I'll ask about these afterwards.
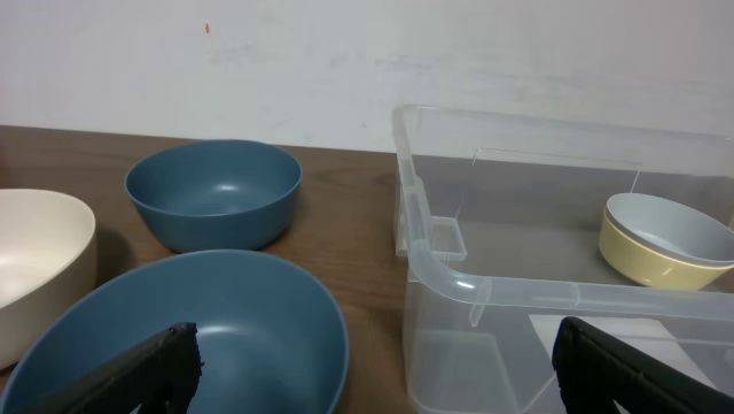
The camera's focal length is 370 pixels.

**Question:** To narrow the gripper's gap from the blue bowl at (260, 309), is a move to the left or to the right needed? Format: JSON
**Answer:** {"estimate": "left"}

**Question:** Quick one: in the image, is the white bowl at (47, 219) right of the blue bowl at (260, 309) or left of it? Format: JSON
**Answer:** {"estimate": "left"}

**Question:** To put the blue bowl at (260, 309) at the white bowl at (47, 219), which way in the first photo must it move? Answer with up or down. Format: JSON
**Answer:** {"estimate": "up"}

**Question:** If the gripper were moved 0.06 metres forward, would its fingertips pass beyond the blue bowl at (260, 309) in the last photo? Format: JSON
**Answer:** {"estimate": false}

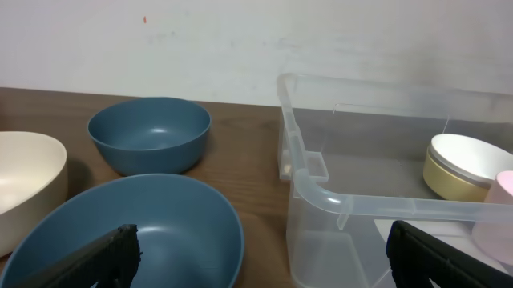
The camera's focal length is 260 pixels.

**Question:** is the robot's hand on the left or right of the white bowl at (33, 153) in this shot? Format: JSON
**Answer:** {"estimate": "right"}

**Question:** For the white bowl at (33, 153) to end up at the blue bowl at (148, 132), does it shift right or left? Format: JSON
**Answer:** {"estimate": "right"}

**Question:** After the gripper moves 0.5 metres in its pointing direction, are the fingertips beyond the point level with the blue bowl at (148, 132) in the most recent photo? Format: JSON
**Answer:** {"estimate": true}

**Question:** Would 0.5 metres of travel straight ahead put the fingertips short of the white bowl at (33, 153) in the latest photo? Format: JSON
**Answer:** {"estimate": false}

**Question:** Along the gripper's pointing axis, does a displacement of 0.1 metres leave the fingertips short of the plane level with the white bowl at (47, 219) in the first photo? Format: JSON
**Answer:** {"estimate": true}

